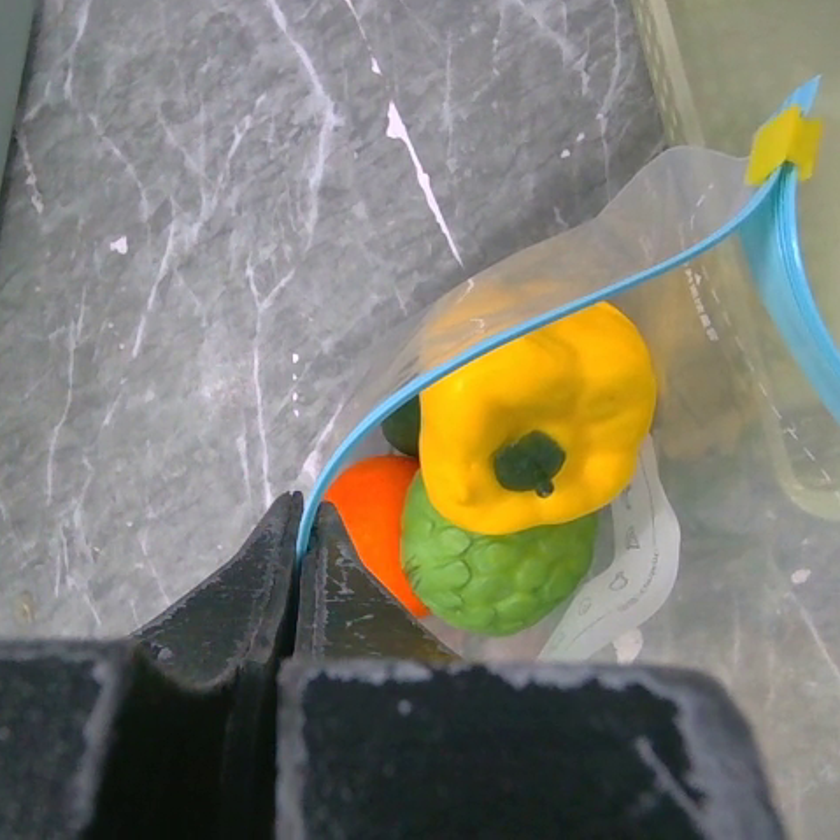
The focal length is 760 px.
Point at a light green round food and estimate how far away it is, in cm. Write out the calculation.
Position in the image: (488, 581)
Endpoints: (401, 545), (580, 583)
Size in the image = sqrt((580 - 401)^2 + (583 - 545)^2) = 183 px
Real size ≈ 6.4 cm
Distance from the camera = focal length * real size / size in the image = 760 * 6.4 / 183 = 26.6 cm
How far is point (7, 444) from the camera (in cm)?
46.8
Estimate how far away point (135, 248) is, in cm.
45.1
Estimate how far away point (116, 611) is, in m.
0.436
